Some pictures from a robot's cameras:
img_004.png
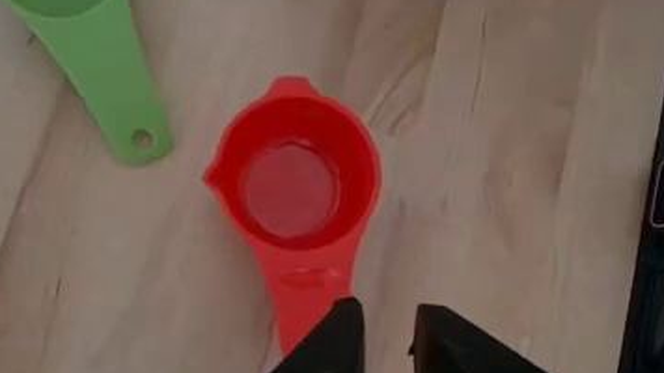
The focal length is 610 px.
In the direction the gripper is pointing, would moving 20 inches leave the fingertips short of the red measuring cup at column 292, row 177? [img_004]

no

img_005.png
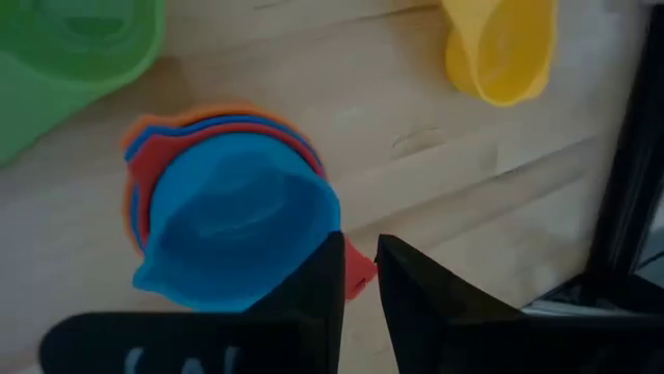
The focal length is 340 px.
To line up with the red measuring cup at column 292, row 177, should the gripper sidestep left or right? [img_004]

left

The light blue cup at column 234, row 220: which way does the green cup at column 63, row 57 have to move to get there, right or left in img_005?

right

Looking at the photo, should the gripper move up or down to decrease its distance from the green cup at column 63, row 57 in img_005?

up

